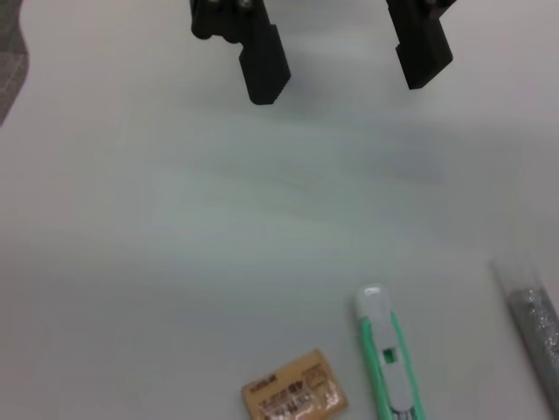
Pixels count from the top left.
1. Distance of the spot at pixel (131, 384) from the lens? Use a full sentence.
The spot at pixel (131, 384) sits 19.5 cm from the camera.
2. What's the as-the-crow-flies distance from the knife at (389, 360) to the spot at pixel (131, 384)? Use a full sentence.
The direct distance between the knife at (389, 360) and the spot at pixel (131, 384) works out to 9.5 cm.
3. Which is more close to camera, the spot at pixel (396, 81) or the knife at (389, 360)? Use a full sentence.
For the spot at pixel (396, 81) versus the knife at (389, 360), closer to the camera is the knife at (389, 360).
4. What's the distance from my viewpoint to the spot at pixel (378, 351)? Use a full sentence.
In camera coordinates, the spot at pixel (378, 351) has a depth of 19.6 cm.
5. Please compute the straight-line distance between the spot at pixel (256, 158) and the spot at pixel (501, 369). Use a full sentence.
Going straight from the spot at pixel (256, 158) to the spot at pixel (501, 369) covers 13.7 cm.
6. From the camera's point of view, is the spot at pixel (518, 204) more than 60 cm away? Write 1 for yes and 0 for no.
0
7. Which is farther from the spot the photo was taken from, the spot at pixel (256, 158) or the spot at pixel (501, 369)? Use a full sentence.
Checking the spot at pixel (256, 158) against the spot at pixel (501, 369), the farther from the camera turns out to be the spot at pixel (256, 158).
8. Measure the straight-line distance from the spot at pixel (396, 81) to the spot at pixel (518, 204). Use a full sentence.
A straight line from the spot at pixel (396, 81) to the spot at pixel (518, 204) would be 9.0 cm long.
